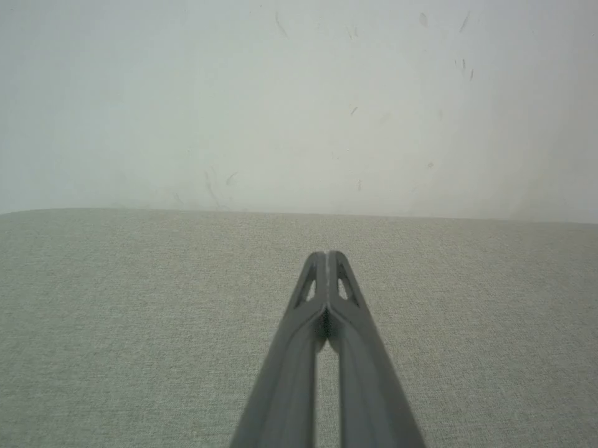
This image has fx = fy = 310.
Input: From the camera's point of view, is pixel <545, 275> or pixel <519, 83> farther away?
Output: That's pixel <519, 83>.
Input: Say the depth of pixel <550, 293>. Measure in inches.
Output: Close to 10.6 inches.
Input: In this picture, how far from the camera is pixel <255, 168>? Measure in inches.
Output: It's roughly 20.7 inches from the lens.
